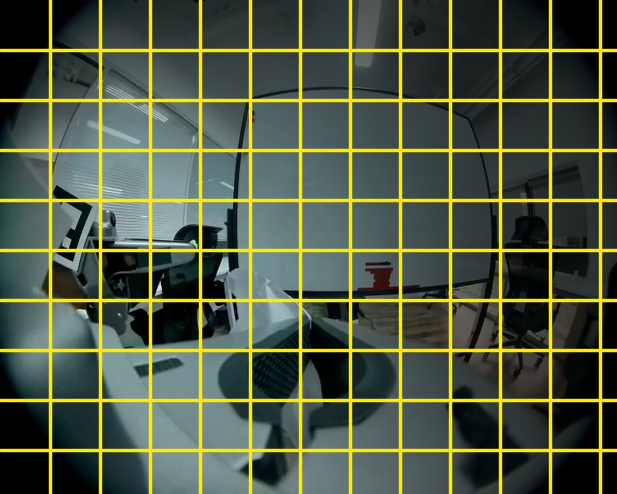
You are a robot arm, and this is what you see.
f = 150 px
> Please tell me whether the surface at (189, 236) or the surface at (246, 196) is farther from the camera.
The surface at (189, 236)
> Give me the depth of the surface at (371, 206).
18.6 inches
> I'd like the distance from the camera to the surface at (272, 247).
20.2 inches
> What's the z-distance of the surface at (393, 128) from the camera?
17.5 inches
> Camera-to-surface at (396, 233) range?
18.5 inches
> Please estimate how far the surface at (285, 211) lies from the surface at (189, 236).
22.5 inches
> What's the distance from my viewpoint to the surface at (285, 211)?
19.7 inches
